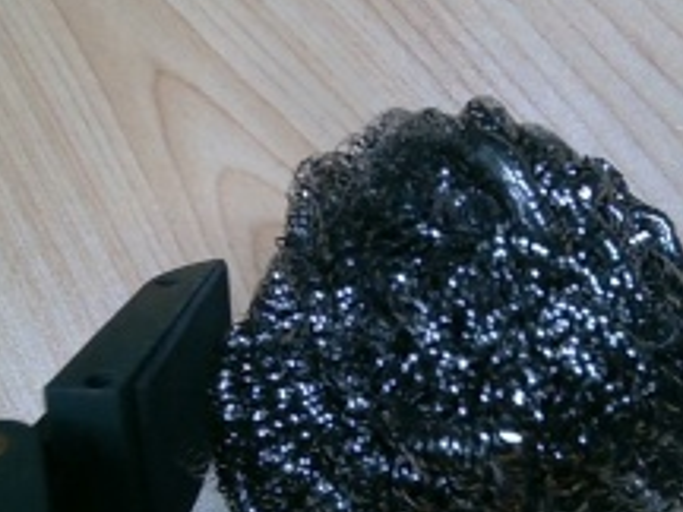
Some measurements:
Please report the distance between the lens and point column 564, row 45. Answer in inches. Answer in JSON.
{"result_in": 6}
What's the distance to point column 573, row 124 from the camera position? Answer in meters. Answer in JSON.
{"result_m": 0.13}
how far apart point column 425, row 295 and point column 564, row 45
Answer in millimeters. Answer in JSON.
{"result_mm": 92}
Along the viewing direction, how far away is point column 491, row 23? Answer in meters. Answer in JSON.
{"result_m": 0.15}
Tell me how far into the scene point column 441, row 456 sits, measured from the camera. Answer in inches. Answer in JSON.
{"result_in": 3}
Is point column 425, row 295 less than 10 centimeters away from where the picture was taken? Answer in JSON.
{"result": true}
